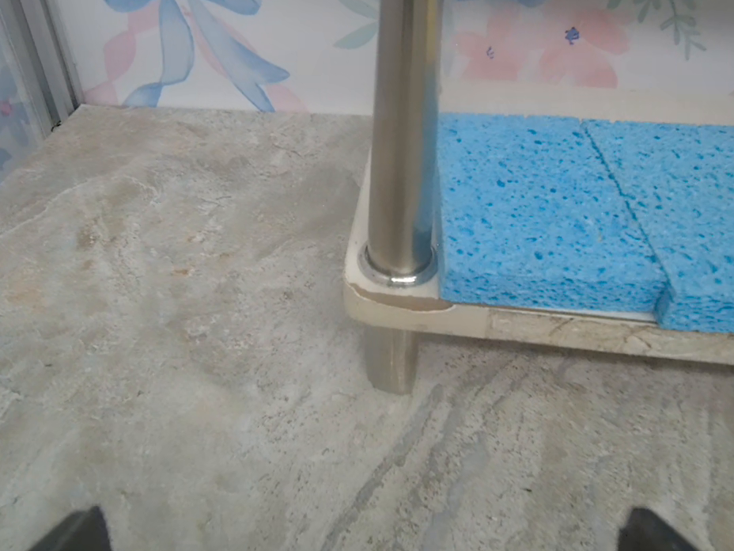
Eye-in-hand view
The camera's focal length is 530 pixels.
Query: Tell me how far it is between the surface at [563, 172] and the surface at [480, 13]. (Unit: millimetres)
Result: That's roughly 254 millimetres.
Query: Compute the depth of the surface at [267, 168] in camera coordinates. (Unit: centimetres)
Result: About 38.2 centimetres from the camera.
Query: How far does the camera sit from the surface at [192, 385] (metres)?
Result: The surface at [192, 385] sits about 0.248 metres away.
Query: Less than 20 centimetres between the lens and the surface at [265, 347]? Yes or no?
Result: No
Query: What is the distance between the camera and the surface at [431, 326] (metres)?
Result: Its depth is about 0.201 metres.
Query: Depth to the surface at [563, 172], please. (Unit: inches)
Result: It's roughly 9.1 inches from the lens.
